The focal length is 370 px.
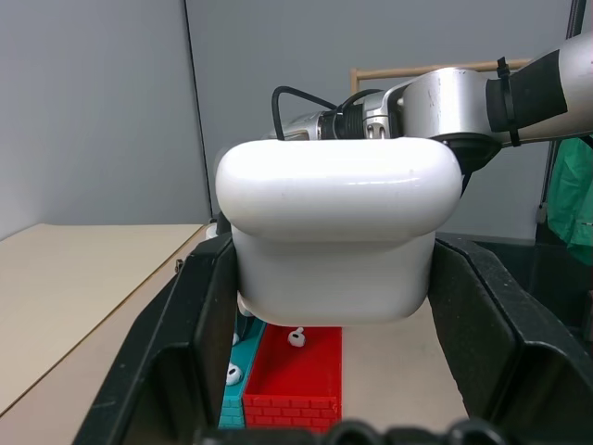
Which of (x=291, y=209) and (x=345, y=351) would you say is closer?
(x=291, y=209)

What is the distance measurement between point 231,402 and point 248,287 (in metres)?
0.215

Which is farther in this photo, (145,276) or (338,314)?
(145,276)

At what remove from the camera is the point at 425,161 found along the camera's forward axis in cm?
7.2

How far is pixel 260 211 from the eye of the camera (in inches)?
2.87

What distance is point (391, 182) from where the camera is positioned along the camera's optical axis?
71mm

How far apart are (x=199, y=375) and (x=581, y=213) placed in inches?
42.70

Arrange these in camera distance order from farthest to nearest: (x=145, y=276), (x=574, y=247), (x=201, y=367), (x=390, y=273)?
1. (x=574, y=247)
2. (x=145, y=276)
3. (x=390, y=273)
4. (x=201, y=367)

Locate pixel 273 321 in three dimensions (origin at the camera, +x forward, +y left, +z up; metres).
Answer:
(0.097, 0.006, -0.026)

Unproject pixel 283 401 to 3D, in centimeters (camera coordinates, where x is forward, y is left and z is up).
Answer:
(25.7, 0.9, -12.6)

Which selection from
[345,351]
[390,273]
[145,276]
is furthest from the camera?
[145,276]

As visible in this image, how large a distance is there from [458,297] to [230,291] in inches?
2.00

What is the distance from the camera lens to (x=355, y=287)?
89mm

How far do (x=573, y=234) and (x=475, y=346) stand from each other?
3.542 ft

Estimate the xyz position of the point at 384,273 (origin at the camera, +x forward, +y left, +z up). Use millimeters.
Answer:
(86, -21, -12)

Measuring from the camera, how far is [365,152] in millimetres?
74

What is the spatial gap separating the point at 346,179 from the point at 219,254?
3.3cm

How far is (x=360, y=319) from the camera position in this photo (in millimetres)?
93

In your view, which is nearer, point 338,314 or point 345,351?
point 338,314

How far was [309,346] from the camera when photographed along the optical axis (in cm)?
35.1

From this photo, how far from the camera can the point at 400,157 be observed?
7.3 cm

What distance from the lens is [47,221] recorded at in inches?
30.54
